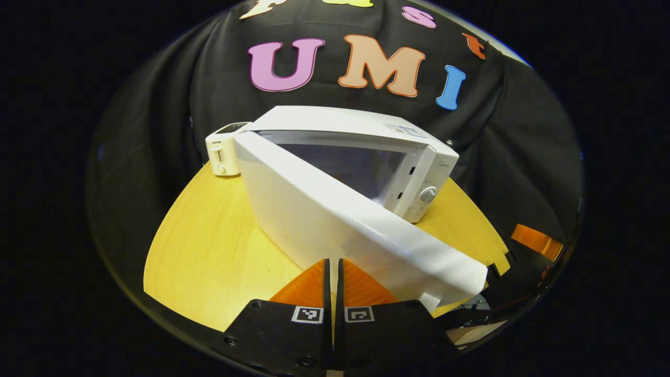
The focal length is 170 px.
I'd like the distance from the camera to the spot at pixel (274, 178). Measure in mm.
About 168 millimeters.
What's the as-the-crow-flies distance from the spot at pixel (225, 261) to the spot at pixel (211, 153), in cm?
About 40.0 centimeters.
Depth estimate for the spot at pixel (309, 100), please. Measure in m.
About 0.571 meters.
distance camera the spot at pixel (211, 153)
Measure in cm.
About 43.5 centimeters.
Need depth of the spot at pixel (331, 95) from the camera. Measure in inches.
About 21.9 inches.
